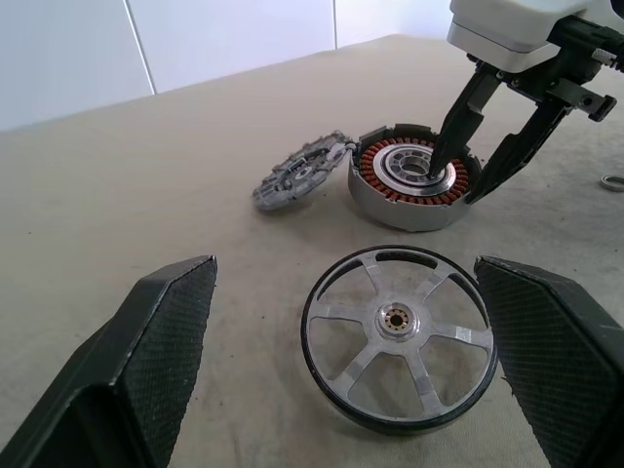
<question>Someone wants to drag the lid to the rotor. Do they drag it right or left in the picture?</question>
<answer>Right.</answer>
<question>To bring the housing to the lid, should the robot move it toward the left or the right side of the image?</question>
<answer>Left.</answer>
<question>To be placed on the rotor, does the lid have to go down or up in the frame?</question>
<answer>Down.</answer>
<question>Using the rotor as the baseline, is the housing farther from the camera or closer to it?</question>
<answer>Farther.</answer>
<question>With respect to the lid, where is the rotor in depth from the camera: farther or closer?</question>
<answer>Closer.</answer>
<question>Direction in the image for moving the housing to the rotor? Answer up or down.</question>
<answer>Down.</answer>
